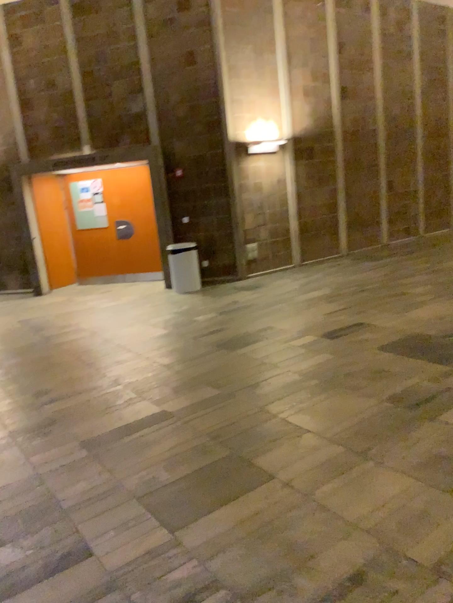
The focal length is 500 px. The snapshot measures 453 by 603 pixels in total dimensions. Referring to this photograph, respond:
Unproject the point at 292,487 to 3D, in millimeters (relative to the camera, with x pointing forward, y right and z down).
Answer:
(2373, 318, 914)

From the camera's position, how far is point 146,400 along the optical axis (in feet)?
11.8

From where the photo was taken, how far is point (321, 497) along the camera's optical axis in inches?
89.7

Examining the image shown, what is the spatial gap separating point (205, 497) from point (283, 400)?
3.69ft

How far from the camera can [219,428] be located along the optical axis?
3041 millimetres

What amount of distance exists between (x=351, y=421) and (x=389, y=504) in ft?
2.61

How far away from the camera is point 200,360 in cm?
432

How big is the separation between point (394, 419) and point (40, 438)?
2176 millimetres

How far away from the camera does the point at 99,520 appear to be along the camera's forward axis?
7.46 ft

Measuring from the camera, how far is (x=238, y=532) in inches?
82.8

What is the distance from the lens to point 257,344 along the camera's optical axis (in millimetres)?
4562

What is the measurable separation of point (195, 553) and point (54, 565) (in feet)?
1.89

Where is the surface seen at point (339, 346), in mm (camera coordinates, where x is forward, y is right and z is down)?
(4270, 973, 438)

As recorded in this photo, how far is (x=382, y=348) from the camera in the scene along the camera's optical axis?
409 cm

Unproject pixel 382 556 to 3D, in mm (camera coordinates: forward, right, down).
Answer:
(1888, 590, 985)

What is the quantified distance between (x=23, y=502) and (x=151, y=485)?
25.2 inches

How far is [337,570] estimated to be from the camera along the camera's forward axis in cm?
185
